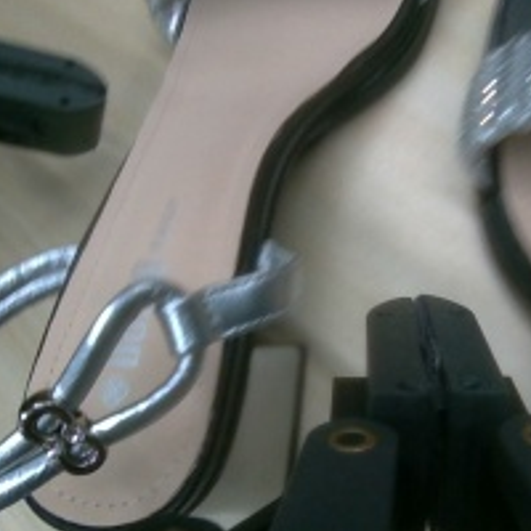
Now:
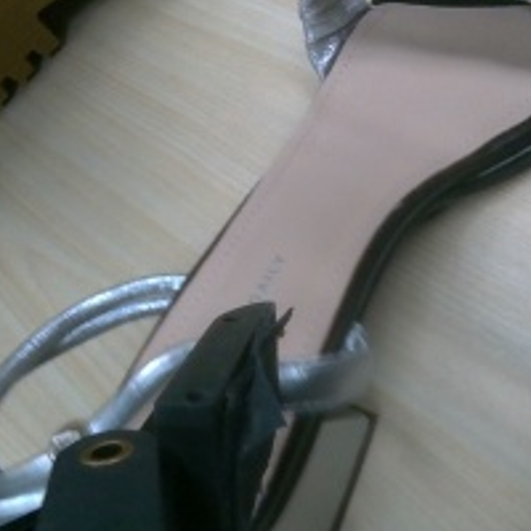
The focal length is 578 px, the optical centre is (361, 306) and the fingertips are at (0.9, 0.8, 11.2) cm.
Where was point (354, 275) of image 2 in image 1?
[248, 208]
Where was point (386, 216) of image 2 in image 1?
[265, 151]
